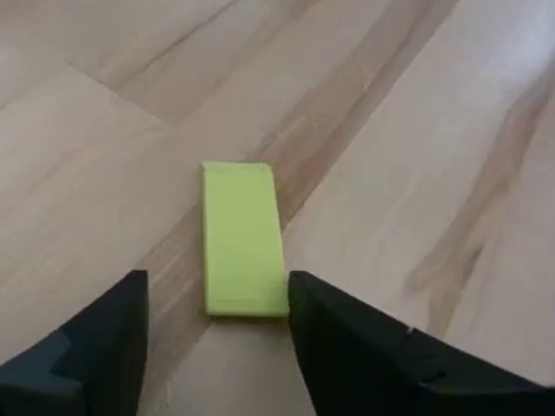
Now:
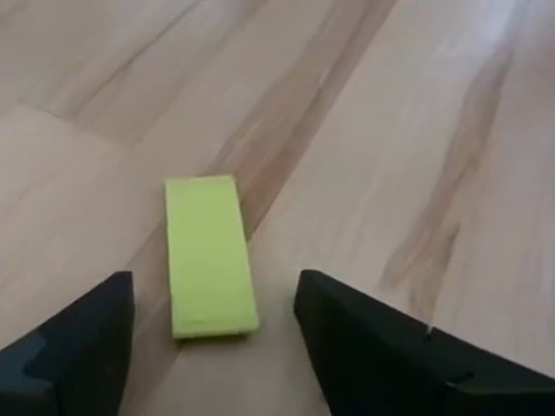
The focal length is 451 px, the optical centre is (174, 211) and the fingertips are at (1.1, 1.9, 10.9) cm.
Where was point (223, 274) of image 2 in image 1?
[257, 258]
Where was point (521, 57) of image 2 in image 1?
out of view
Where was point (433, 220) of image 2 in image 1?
[459, 237]
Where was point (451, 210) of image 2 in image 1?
[477, 229]
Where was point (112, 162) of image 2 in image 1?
[156, 139]
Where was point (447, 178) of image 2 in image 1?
[476, 199]
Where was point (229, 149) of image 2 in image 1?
[271, 140]
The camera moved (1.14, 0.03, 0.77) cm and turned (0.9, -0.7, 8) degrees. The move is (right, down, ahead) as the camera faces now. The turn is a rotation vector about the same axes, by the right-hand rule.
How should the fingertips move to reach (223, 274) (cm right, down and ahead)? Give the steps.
In image 1: (257, 258)
Lens distortion: small
Corrected for the turn = (257, 258) rotated by (-0.9, 0.7, -8) degrees = (269, 253)
Shift in x = 269 - 223 = 46 px
Pixels from centre = 269 - 174 = 95 px
Depth = (focal length × move right - pixels from centre × move ahead) / shift = (451 × 1.14 - 95 × 0.77) / 46 = (514.14 - 73.15) / 46 = 440.99 / 46 = 9.6 cm
Right of the camera = (x - centre x) × depth / focal length = (223 - 174) × 9.6 / 451 = 1.0 cm
Down from the camera = (y - centre y) × depth / focal length = (274 - 211) × 9.6 / 451 = 1.3 cm
From the fingertips = (right, down, depth) - fingertips = (1.0, 1.3, 9.6) - (1.1, 1.9, 10.9) = (-0.1, -0.6, -1.3) cm
Between the fingers? yes
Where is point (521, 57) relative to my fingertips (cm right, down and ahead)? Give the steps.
In image 1: out of view, so can't triangulate
Estimated depth ≈ 14.2 cm
Right of the camera ≈ 11.1 cm
Down from the camera ≈ -4.9 cm
From the fingertips = (right, down, depth) - fingertips = (11.1, -4.9, 14.2) - (1.1, 1.9, 10.9) = (10.0, -6.8, 3.3) cm
Between the fingers? no
